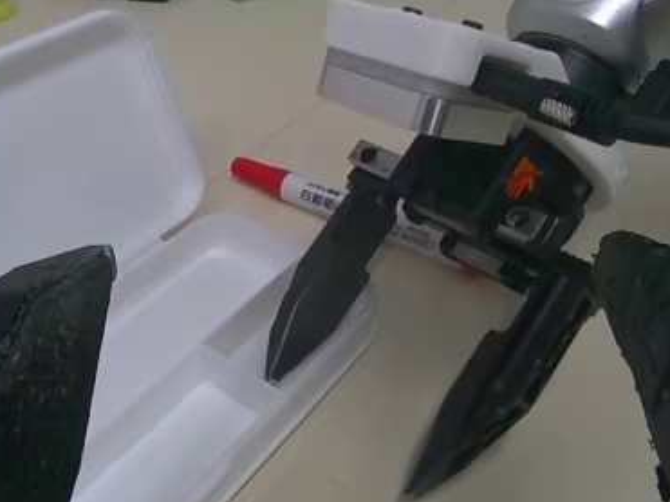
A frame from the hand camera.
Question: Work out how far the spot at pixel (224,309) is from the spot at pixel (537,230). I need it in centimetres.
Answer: ~12.5 centimetres

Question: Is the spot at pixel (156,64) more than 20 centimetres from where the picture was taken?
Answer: yes

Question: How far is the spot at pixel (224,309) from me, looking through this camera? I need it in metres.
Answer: The spot at pixel (224,309) sits about 0.278 metres away.

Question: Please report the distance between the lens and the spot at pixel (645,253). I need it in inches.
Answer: Looks like 3.7 inches.

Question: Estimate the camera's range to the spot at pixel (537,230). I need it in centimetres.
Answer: Maybe 21.2 centimetres.

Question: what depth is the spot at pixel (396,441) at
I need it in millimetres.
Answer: The depth is 231 millimetres.

